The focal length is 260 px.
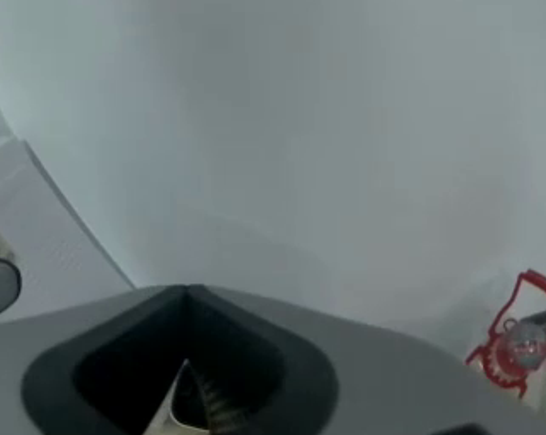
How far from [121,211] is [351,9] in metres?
0.41

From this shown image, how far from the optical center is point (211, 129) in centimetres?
26.9

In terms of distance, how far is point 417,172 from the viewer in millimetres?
301

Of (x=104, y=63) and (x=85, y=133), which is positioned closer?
(x=104, y=63)

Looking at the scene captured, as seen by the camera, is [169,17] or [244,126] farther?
[244,126]

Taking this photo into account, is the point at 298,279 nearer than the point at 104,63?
No

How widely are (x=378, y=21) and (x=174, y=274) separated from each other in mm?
507

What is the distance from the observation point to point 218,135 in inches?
10.74

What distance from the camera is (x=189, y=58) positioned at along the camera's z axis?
0.21 m

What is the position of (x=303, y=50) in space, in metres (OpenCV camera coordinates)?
(0.037, -0.149, 0.210)

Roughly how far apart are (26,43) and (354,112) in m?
0.41

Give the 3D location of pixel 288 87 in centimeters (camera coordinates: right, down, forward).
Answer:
(2.0, -12.4, 23.5)

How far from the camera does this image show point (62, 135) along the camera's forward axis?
272 millimetres

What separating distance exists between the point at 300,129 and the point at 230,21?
130mm

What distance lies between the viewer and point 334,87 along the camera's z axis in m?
0.23

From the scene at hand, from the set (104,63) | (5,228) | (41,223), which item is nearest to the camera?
(104,63)

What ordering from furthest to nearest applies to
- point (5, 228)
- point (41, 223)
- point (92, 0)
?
point (41, 223)
point (5, 228)
point (92, 0)

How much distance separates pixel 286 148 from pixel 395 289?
13.54 inches

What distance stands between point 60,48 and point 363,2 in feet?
1.08

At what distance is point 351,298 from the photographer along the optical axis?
1.628ft

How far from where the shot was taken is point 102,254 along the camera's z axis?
1.557ft

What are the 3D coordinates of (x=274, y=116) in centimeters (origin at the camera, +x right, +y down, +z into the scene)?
(0.5, -10.3, 25.7)

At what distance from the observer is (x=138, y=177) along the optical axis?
322 mm
